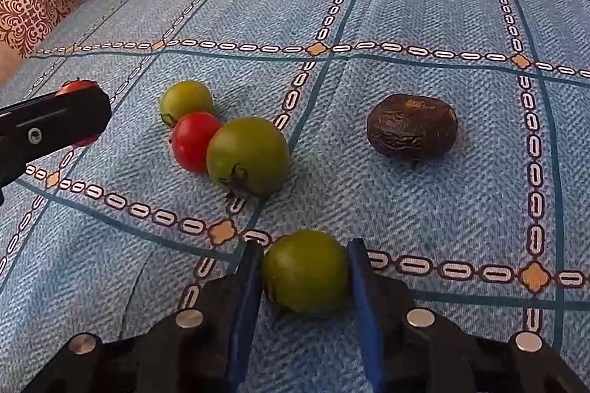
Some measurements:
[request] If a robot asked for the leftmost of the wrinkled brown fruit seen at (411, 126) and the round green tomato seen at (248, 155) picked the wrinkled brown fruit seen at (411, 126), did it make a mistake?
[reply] Yes
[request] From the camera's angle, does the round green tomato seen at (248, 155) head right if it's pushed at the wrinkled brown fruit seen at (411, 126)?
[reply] Yes
